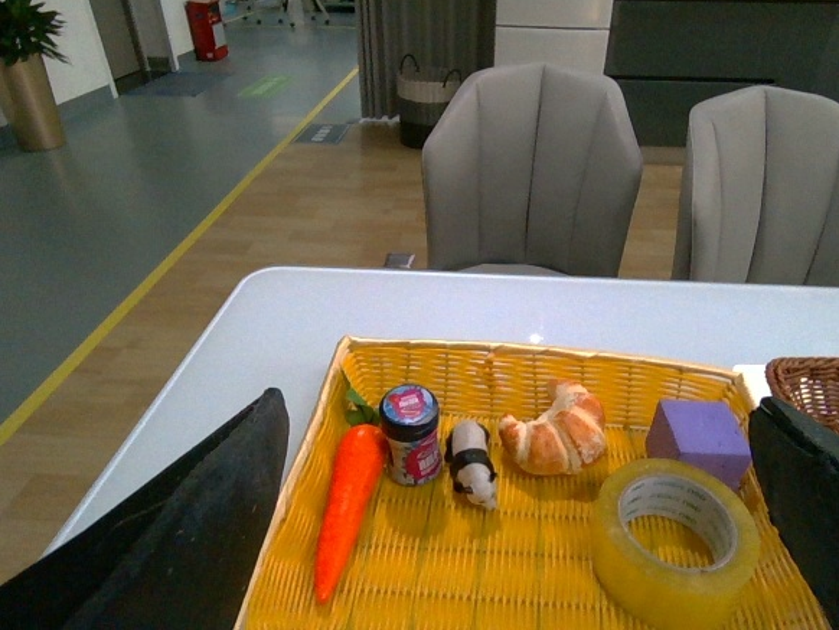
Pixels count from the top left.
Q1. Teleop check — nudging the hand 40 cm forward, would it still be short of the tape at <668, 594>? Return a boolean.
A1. false

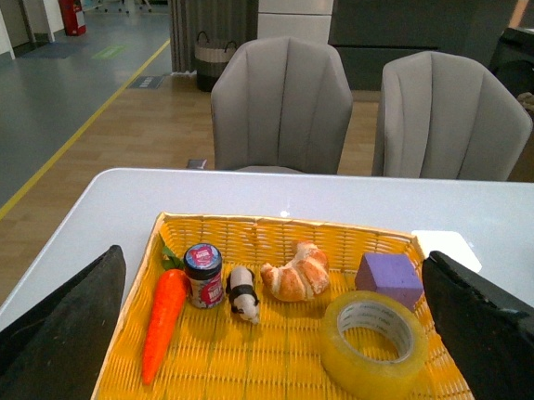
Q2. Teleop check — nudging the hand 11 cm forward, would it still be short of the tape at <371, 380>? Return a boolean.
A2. true

